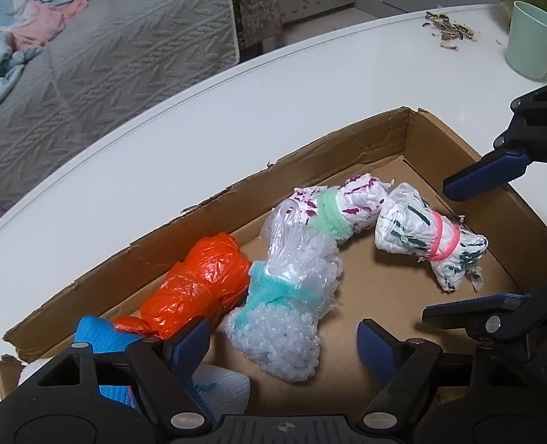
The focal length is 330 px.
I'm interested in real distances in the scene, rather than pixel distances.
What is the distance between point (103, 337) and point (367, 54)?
1.034ft

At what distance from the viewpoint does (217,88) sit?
0.276 m

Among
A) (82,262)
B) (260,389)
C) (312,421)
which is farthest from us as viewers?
(82,262)

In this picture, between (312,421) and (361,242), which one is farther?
(361,242)

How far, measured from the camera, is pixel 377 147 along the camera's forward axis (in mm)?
194

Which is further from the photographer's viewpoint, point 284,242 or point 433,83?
point 433,83

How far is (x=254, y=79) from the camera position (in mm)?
275

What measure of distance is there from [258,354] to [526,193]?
21.7 cm

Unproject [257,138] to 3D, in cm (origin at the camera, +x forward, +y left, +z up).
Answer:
(23.5, 1.3, 6.2)

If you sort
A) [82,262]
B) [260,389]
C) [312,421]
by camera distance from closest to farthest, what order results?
[312,421]
[260,389]
[82,262]

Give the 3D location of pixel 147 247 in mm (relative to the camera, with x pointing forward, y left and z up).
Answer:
(157, 65, -12)

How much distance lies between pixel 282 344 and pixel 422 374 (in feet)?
0.227

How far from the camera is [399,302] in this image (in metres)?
0.160

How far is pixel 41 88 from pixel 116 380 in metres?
0.851

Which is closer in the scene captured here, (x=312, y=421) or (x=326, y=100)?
(x=312, y=421)

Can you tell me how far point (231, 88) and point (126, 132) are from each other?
0.103 metres

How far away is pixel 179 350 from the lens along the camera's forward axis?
10.4cm

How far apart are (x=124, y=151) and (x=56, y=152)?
0.688m

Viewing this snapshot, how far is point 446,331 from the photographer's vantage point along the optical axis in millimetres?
149

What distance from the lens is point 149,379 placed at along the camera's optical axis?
0.074m

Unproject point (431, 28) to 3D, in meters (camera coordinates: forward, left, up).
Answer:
(0.300, -0.182, 0.239)

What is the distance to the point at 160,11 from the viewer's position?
2.145 ft

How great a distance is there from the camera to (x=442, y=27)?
0.986 ft
